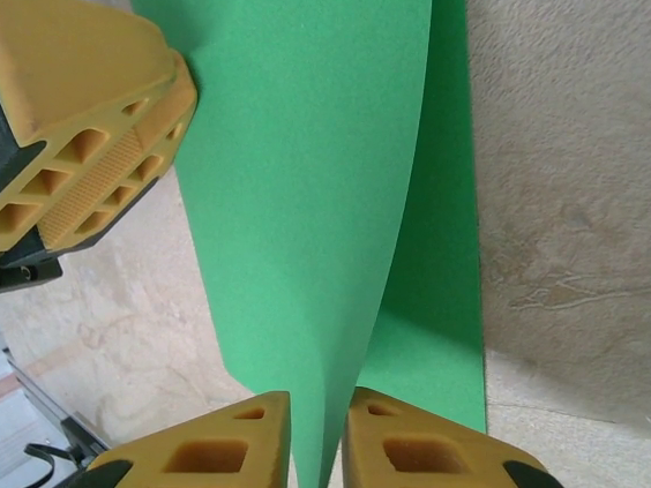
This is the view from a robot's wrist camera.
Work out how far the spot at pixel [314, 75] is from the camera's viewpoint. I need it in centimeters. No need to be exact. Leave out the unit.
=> 10
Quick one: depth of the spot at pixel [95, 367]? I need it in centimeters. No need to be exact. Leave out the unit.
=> 32
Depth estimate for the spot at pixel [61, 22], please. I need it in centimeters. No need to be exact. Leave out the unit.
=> 9
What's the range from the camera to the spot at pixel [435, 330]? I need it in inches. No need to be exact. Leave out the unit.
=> 4
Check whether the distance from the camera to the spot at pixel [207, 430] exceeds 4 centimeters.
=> yes
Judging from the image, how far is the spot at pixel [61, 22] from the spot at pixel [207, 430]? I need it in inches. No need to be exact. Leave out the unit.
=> 3
